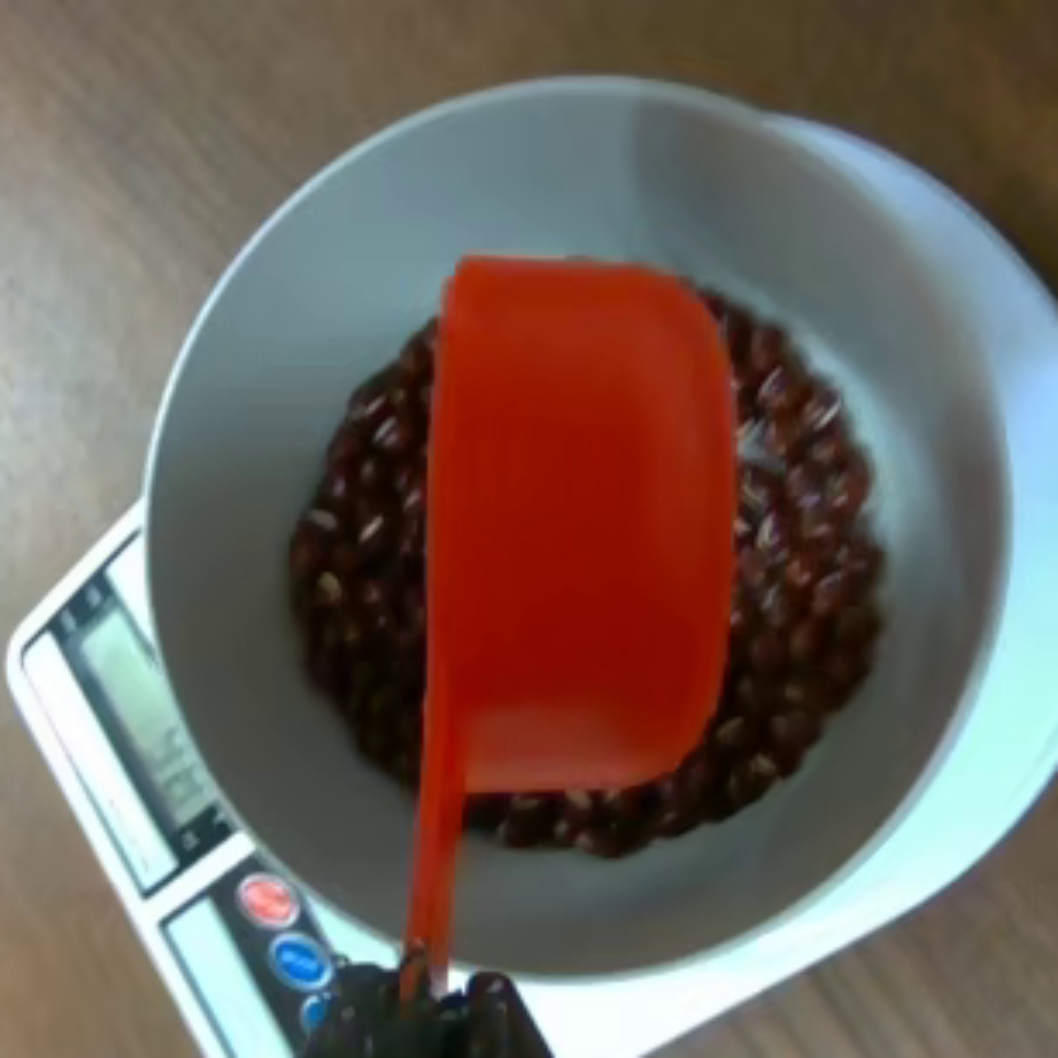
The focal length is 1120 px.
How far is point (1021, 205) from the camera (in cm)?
20.3
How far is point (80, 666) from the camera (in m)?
0.262
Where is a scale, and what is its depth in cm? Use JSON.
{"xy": [242, 942], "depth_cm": 24.4}
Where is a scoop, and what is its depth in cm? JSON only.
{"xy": [580, 487], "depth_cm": 11.3}
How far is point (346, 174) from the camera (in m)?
0.168
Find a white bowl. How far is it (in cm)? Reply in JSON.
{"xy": [573, 167], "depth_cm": 16.3}
